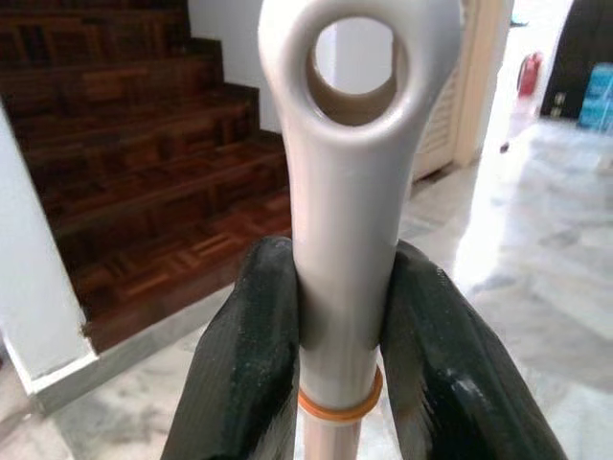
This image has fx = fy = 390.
Between point (x=81, y=443) and point (x=160, y=347), the greater distance from the camera belongs to point (x=160, y=347).
Seen from the camera, point (x=550, y=361) lies at a depth of 99.9 cm.
Measured from the camera, the closer of point (x=560, y=366) and point (x=303, y=126) is point (x=303, y=126).
The photo places point (x=24, y=191) at a depth of 72.0 cm.
